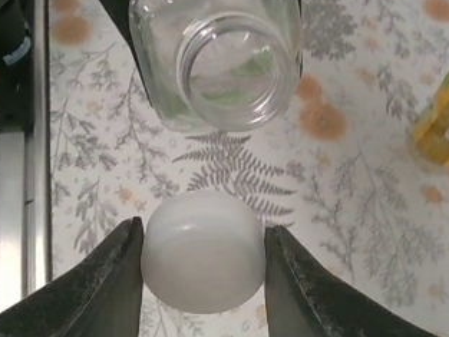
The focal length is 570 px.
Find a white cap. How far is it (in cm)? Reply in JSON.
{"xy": [204, 250], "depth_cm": 13.6}
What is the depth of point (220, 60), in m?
0.172
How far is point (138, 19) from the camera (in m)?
0.182
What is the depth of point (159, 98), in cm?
19.3
